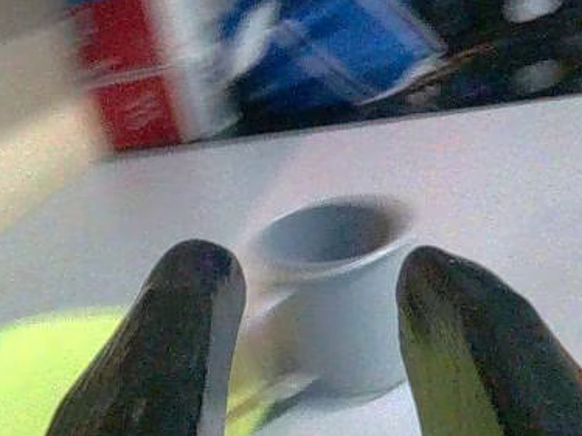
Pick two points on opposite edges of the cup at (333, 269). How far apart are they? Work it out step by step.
Physical span ≈ 9.7 cm
Endpoints: (333, 199), (333, 393)
Span in pixels = 393 − 199 = 194 px
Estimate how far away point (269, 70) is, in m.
0.81
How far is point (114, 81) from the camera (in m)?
0.83
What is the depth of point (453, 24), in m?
0.97
